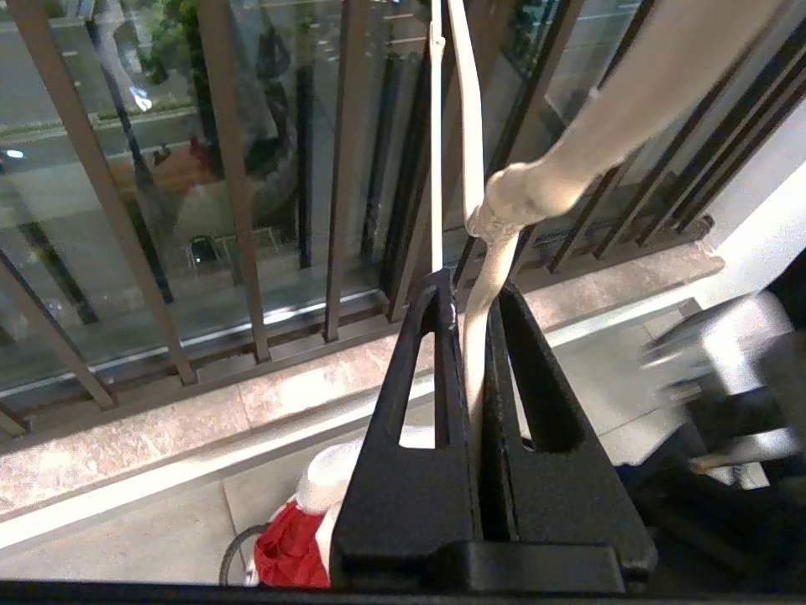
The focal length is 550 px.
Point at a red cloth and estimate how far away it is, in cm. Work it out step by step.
Pixel: (290, 565)
Edge pixels: (255, 549), (316, 544)
Size in the image = sqrt((316 - 255)^2 + (549 - 544)^2) = 61 px
Actual size ≈ 9.4 cm
Distance = focal length * actual size / size in the image = 550 * 9.4 / 61 = 84.8 cm
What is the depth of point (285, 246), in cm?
84.2
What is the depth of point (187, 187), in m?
0.656
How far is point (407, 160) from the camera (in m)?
0.787
